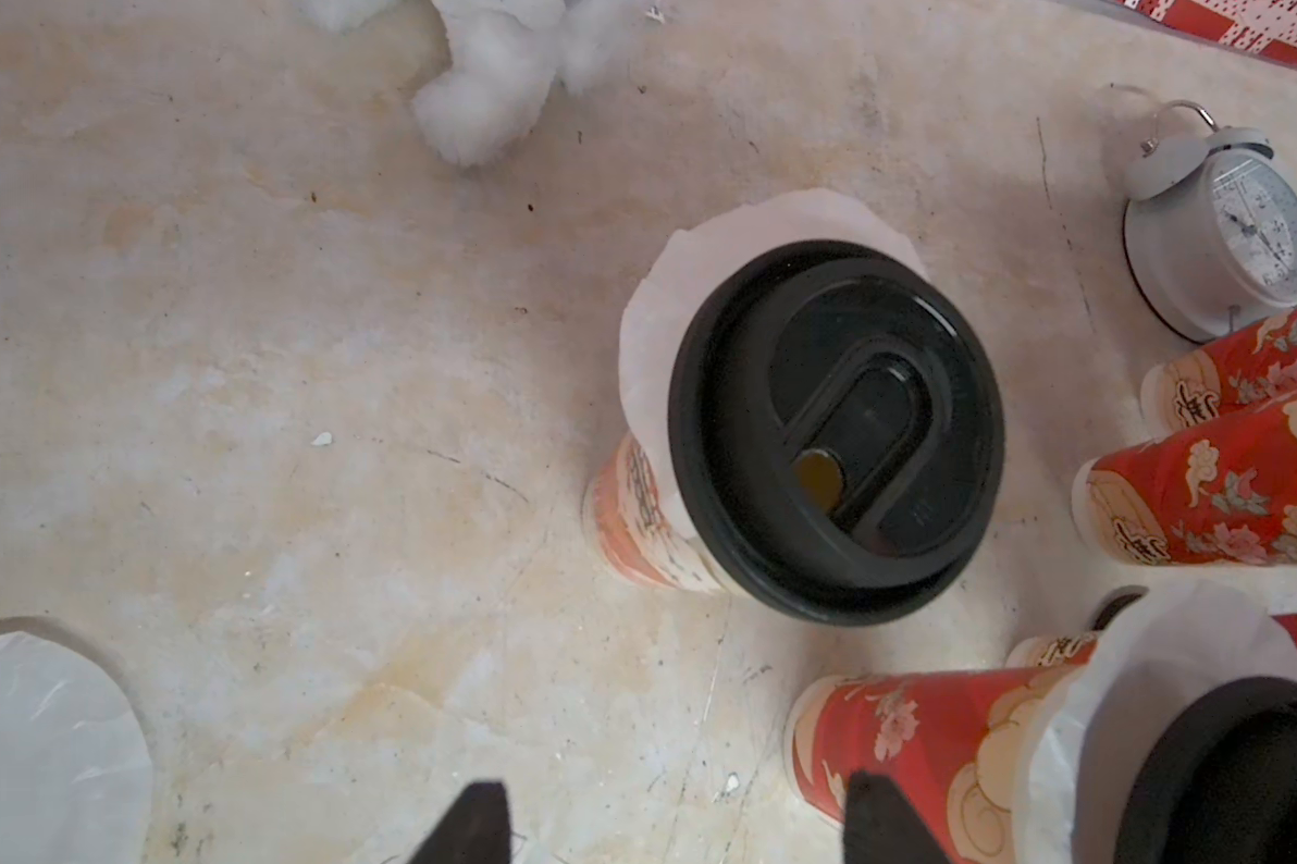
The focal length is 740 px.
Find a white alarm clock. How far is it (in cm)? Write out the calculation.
Position in the image: (1218, 216)
Edges: (1126, 250), (1291, 179)
Span in the image = √((1291 − 1126)² + (250 − 179)²) = 180 px
Actual span ≈ 11.6 cm
Distance = focal length × actual span ÷ span in the image = 740 × 11.6 ÷ 180 = 47.7 cm
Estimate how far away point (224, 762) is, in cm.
26.4
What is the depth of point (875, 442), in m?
0.170
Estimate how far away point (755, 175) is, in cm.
41.1
